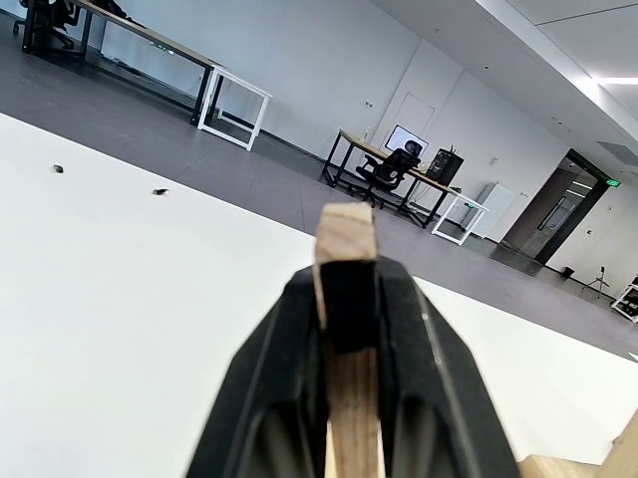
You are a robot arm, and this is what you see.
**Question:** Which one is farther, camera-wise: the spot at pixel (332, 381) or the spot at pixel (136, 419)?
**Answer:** the spot at pixel (136, 419)

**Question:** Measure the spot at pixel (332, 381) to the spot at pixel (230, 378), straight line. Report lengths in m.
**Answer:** 0.025 metres

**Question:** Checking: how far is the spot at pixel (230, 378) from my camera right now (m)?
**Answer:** 0.061 metres

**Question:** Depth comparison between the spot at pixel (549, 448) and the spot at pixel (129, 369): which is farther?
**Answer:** the spot at pixel (549, 448)

